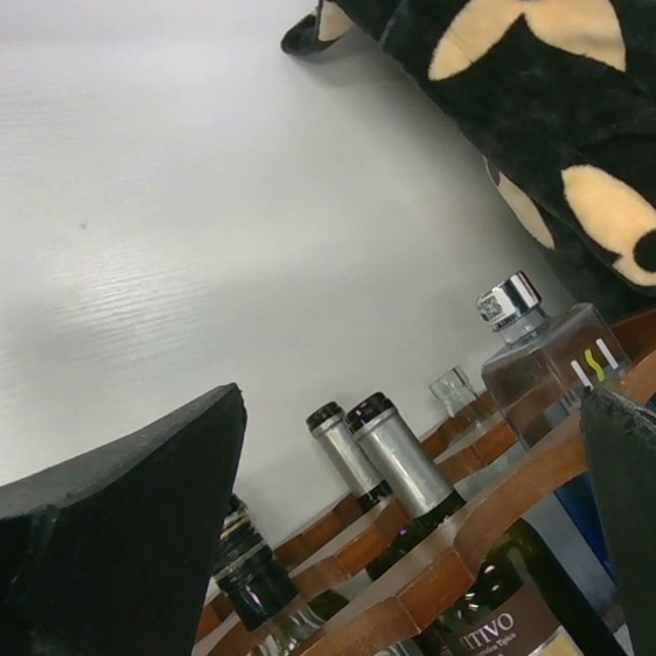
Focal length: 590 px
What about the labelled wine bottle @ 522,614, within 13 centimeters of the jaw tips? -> nope
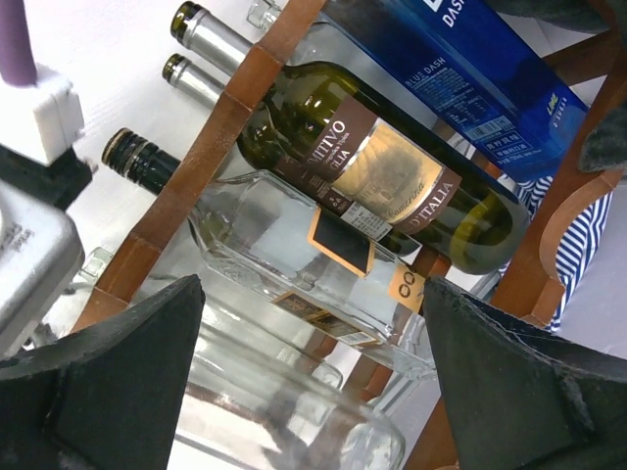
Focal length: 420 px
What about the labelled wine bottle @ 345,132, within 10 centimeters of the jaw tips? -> nope
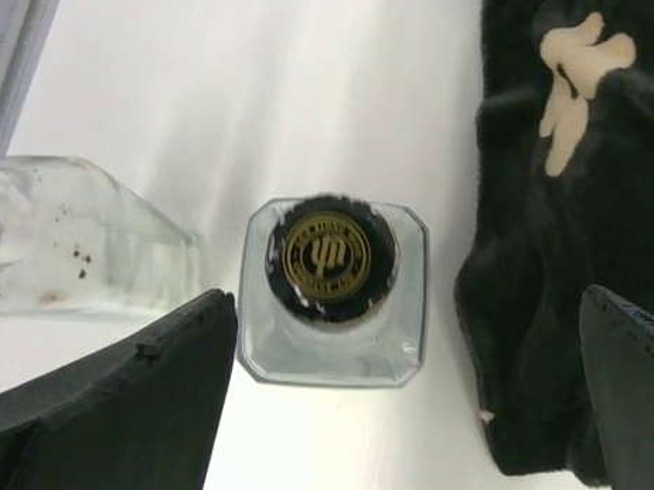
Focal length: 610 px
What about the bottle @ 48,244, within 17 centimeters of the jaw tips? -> yep
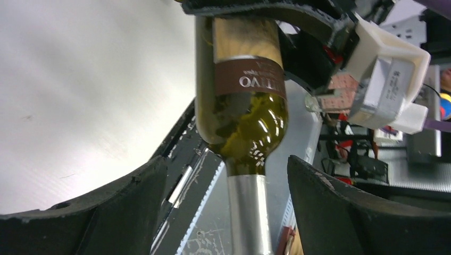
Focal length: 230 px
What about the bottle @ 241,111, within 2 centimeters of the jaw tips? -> nope
